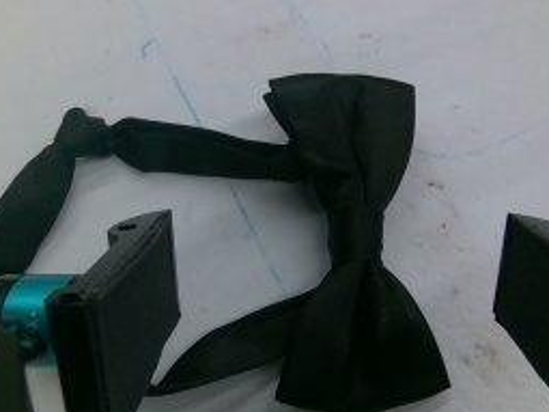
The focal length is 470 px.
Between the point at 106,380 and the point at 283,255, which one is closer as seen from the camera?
the point at 106,380

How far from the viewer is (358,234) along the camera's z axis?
0.416ft

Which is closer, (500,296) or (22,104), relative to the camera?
(500,296)

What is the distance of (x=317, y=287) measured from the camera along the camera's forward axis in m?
0.124

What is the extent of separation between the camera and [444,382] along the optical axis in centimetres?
12.4

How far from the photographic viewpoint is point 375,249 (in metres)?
0.127

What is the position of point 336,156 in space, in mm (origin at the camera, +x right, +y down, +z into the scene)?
(18, -14, 133)

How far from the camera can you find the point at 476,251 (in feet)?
0.472

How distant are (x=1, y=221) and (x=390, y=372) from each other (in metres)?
0.115

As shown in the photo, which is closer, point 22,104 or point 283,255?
point 283,255

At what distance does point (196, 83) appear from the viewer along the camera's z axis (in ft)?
0.561

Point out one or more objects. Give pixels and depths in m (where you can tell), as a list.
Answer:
- strap (160, 147): 0.150 m
- black bow tie (356, 253)

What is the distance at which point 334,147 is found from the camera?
13.3cm

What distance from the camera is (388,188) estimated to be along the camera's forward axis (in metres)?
0.136

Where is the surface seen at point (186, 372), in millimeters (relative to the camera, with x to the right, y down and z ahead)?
(-24, 45, 125)

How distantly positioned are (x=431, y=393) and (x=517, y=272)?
0.048 meters

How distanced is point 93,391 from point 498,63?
0.172 metres

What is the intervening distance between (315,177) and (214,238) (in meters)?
0.037
